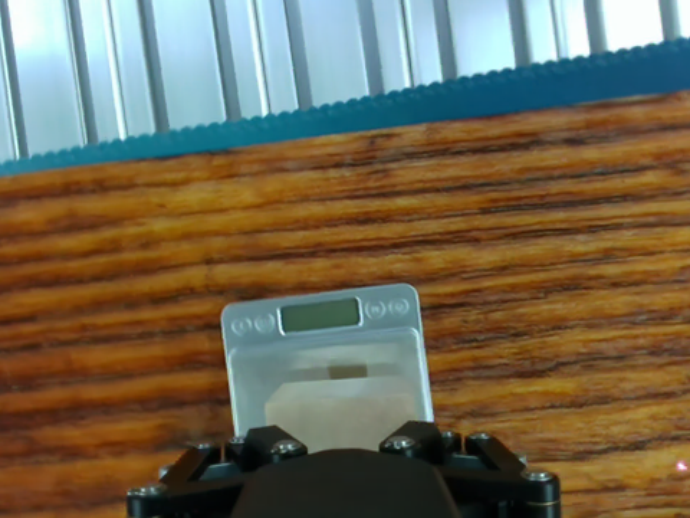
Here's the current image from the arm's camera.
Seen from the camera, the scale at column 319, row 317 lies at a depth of 0.343 m.
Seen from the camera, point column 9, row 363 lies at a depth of 0.360 m.
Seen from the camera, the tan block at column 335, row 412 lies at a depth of 0.342 m.
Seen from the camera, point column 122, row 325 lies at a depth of 0.357 m.
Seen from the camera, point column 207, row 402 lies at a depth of 0.356 m.
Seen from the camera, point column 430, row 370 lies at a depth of 0.352 m.
